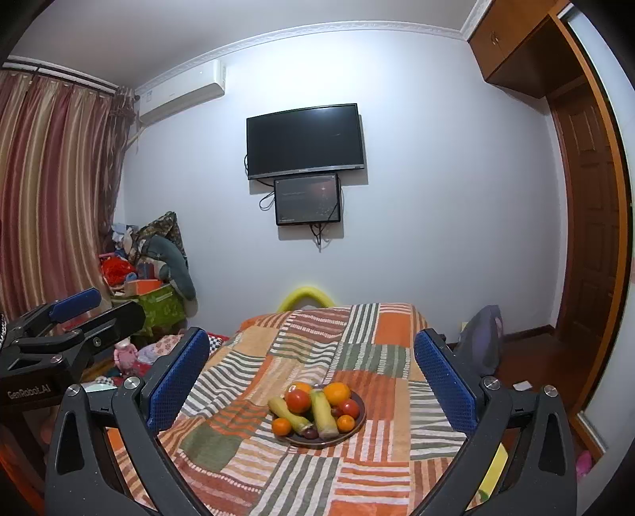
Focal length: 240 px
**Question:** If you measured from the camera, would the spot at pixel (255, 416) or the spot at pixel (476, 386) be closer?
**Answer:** The spot at pixel (476, 386)

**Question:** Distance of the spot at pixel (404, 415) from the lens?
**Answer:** 16.0 in

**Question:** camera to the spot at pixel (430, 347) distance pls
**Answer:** 4.0 in

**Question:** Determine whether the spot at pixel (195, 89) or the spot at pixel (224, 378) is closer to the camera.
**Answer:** The spot at pixel (224, 378)

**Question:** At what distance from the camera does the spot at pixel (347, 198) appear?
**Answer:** 57.1 in

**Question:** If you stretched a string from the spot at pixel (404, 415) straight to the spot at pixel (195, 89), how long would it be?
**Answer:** 83.6 in

